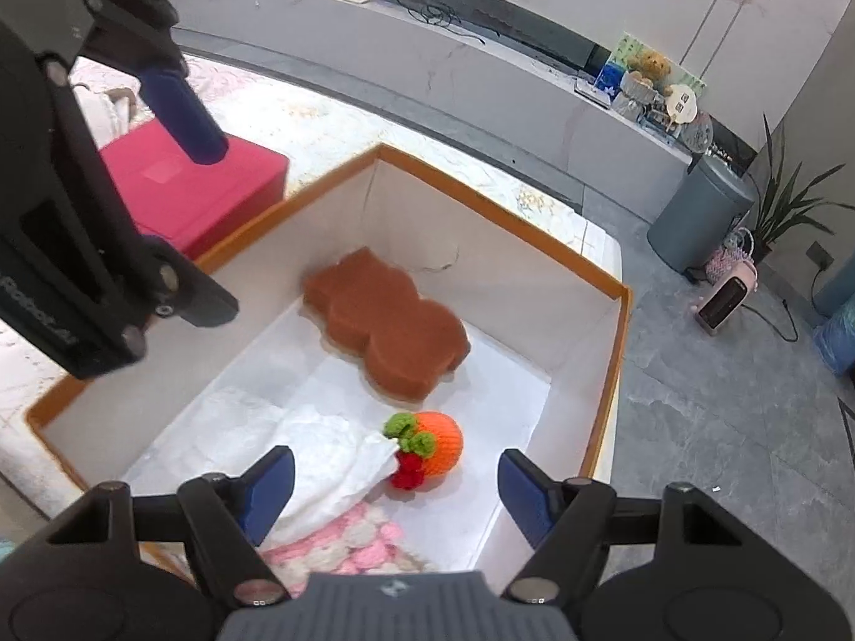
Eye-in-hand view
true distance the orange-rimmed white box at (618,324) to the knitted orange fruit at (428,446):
14.9 centimeters
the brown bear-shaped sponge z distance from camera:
33.7 centimeters
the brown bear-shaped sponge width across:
7.5 centimeters
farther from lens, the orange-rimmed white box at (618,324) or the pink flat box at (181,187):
The orange-rimmed white box
